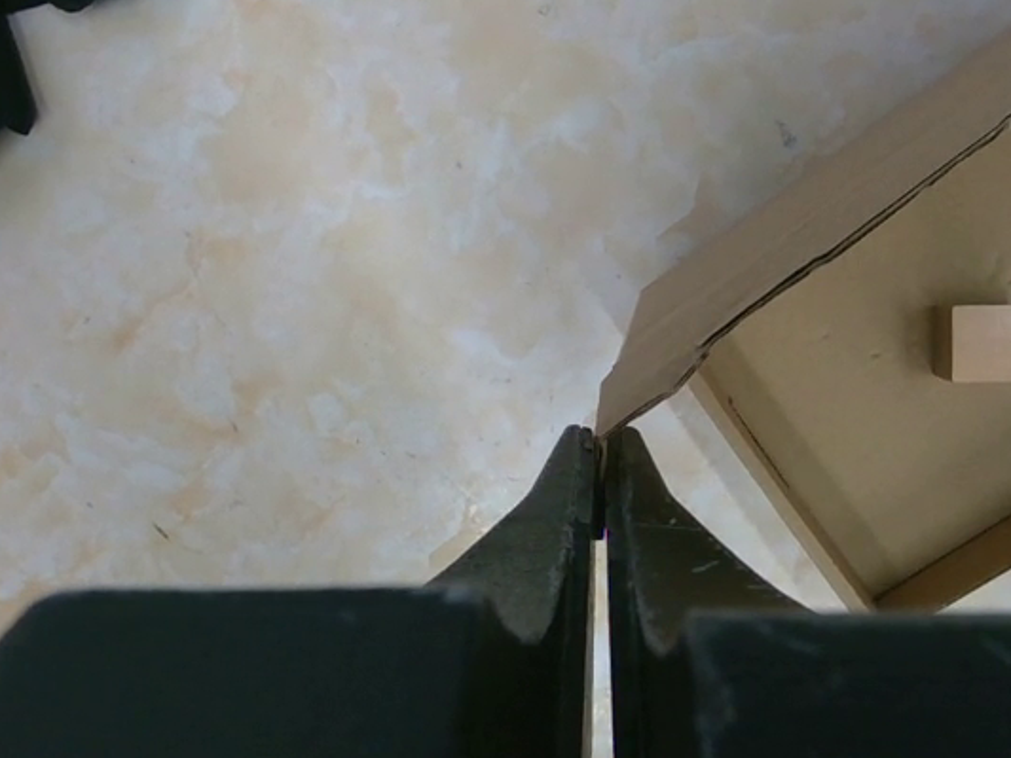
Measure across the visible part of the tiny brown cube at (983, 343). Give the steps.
Actual size: about 2.4 cm
Edge pixels: (983, 306), (983, 381)
Size in pixels = 381 - 306 = 75 px
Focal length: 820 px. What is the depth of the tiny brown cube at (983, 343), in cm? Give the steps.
Distance = focal length * actual size / size in pixels = 820 * 2.4 / 75 = 26.2 cm
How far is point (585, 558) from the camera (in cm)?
8.8
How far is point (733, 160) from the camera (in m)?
0.29
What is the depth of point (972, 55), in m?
0.27
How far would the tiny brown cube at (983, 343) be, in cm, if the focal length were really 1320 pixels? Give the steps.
Distance = focal length * actual size / size in pixels = 1320 * 2.4 / 75 = 42.2 cm
